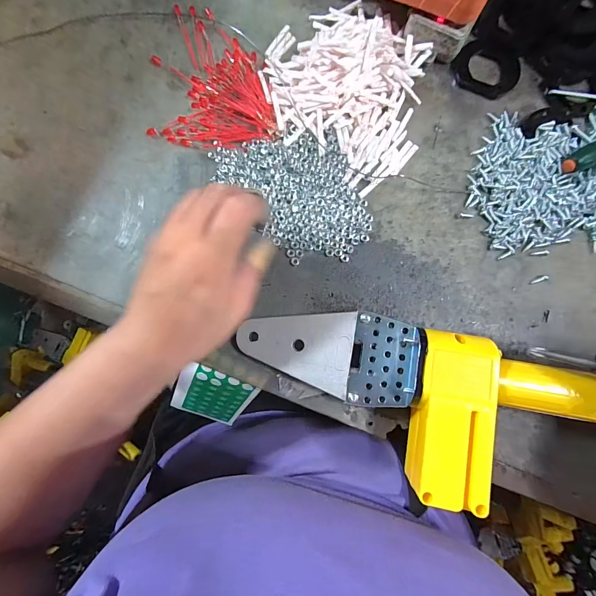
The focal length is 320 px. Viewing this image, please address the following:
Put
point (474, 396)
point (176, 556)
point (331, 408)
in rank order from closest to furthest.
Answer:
1. point (176, 556)
2. point (474, 396)
3. point (331, 408)

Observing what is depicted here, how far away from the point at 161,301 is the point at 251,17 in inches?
11.37

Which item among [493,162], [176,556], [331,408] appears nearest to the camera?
[176,556]

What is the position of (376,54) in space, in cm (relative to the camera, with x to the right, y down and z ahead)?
(6.7, -20.9, 27.3)

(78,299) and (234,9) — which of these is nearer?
(78,299)

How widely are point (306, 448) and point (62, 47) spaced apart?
17.08 inches

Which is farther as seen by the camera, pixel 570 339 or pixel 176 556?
pixel 570 339

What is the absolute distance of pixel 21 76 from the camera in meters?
0.287

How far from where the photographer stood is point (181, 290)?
0.193m

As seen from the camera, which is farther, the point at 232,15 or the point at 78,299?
the point at 232,15

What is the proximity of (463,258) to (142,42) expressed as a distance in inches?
13.86

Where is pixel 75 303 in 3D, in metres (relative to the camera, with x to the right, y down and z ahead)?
(-0.189, 0.005, 0.270)

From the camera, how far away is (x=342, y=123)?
0.278 meters

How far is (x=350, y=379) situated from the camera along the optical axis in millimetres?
241

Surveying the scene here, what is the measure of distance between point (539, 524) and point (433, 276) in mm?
801

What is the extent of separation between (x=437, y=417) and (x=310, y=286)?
136 mm

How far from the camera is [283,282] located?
273 mm

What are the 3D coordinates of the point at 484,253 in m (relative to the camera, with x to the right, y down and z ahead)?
(0.163, -0.039, 0.278)

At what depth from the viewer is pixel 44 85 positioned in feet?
0.943

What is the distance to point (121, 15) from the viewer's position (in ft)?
0.973

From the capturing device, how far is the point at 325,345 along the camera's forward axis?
0.809ft

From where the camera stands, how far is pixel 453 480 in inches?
7.95

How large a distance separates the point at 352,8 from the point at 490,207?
0.225 metres
